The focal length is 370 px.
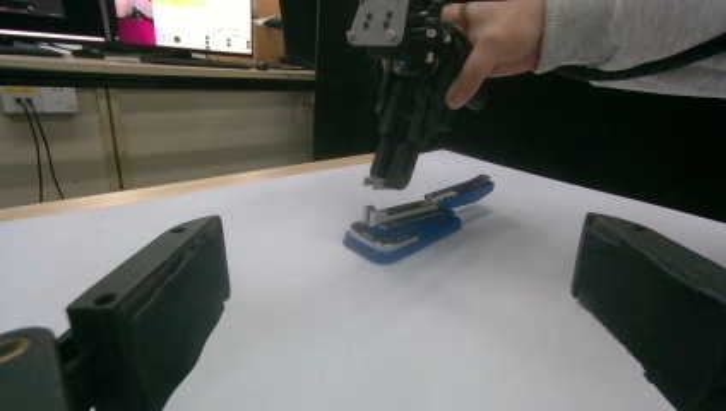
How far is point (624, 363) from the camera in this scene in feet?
0.76

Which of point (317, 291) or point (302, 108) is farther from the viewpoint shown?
point (302, 108)

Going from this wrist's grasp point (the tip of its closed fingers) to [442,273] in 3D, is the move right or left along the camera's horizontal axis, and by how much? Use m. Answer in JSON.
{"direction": "right", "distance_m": 0.058}

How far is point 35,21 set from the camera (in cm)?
127.7

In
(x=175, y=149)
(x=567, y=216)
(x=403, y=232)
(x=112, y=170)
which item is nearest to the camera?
(x=403, y=232)

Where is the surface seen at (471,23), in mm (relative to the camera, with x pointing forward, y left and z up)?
(294, -86, 146)

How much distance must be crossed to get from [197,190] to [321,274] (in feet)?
0.81

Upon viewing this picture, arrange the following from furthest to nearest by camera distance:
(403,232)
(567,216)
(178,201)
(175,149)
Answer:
1. (175,149)
2. (567,216)
3. (178,201)
4. (403,232)

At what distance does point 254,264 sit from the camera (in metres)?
0.30

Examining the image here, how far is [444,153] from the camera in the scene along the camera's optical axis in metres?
0.75

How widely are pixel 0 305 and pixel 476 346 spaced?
300 mm

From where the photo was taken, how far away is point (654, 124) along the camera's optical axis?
0.70 metres

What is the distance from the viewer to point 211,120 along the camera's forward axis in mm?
1447

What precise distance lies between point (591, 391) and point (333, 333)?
0.15m

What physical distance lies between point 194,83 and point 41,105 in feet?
1.44

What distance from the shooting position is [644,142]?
70.9cm

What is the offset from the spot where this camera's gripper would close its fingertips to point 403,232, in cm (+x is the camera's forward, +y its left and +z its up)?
(22.9, -2.7, -1.7)

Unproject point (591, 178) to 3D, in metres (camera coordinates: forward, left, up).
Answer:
(0.774, -0.478, 0.056)

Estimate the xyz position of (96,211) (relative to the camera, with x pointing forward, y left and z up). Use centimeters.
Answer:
(35.8, 25.9, -0.6)

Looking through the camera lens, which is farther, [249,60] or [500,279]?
[249,60]

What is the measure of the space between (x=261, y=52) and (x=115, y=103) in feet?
2.60

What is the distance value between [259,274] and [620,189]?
0.76 meters

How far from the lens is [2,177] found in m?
1.11

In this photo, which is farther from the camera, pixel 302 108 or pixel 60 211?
pixel 302 108

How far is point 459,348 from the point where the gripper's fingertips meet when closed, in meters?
0.15

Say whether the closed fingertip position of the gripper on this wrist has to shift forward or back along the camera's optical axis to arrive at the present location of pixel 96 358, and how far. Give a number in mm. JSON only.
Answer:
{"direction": "back", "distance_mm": 56}

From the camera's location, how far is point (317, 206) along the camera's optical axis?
0.42 metres
